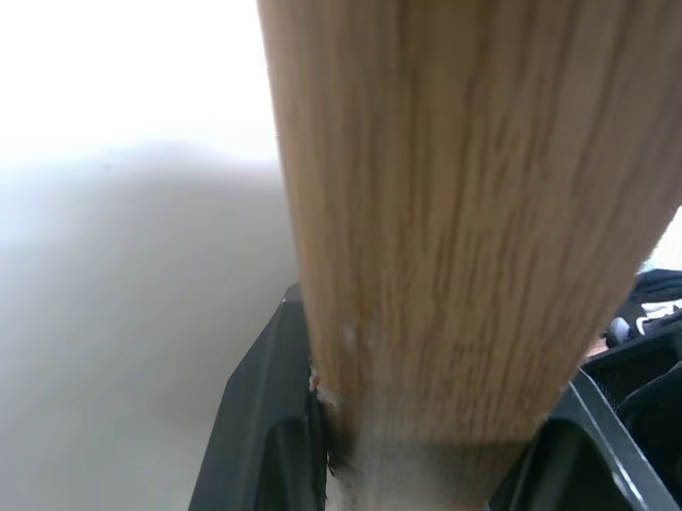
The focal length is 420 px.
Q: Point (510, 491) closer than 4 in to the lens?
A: Yep.
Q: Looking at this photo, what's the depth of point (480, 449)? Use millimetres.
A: Approx. 60 mm.
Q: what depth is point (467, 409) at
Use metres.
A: Approx. 0.056 m.
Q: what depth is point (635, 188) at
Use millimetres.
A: Approx. 46 mm.
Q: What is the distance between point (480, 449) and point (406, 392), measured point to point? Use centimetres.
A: Approx. 1.6 cm.
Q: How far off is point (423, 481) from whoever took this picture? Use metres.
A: Approx. 0.066 m.
